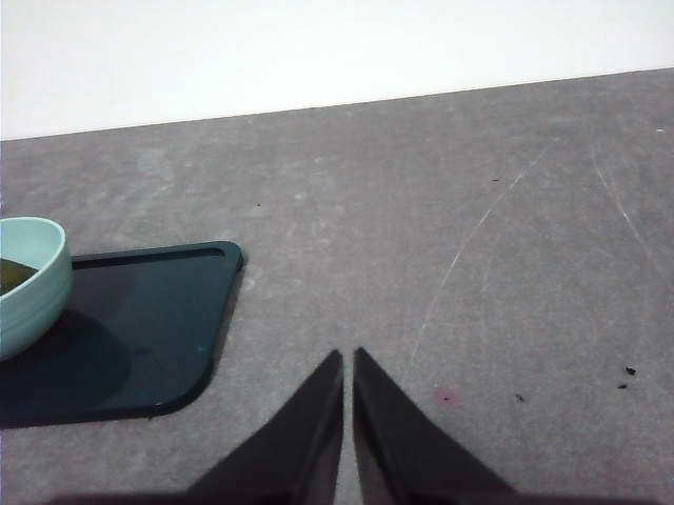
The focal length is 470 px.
- What's the camera's distance to the spot at (193, 76)?
1: 25.6 in
2: 43.9 in
3: 75.3 in
- 1
- Pick the farther one: the spot at (301, 321) or the spot at (91, 86).
1: the spot at (91, 86)
2: the spot at (301, 321)
- 1
- The spot at (193, 76) and the spot at (129, 389): distance?
1: 19.8 in
2: 12.2 in
- 1
- which of the spot at (235, 286) and the spot at (129, 389) does the camera see from farther away
1: the spot at (235, 286)
2: the spot at (129, 389)
- 1
- Find the depth of the spot at (281, 326).
1: 12.0 in
2: 7.9 in
- 1
- How distant is the spot at (281, 326) from the spot at (91, 86)?
1: 21.3 in
2: 9.8 in
3: 46.5 in
- 1
